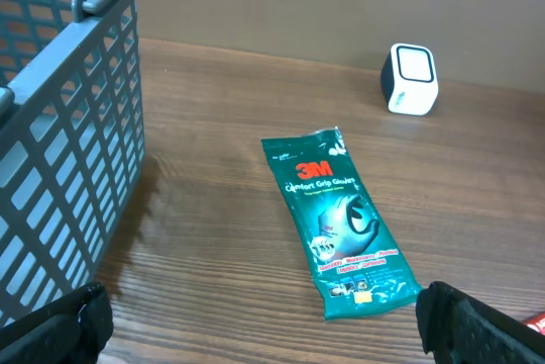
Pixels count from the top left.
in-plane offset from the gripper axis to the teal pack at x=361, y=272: 11.2 cm to the right, then 20.1 cm down
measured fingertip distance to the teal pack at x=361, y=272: 33.1 cm
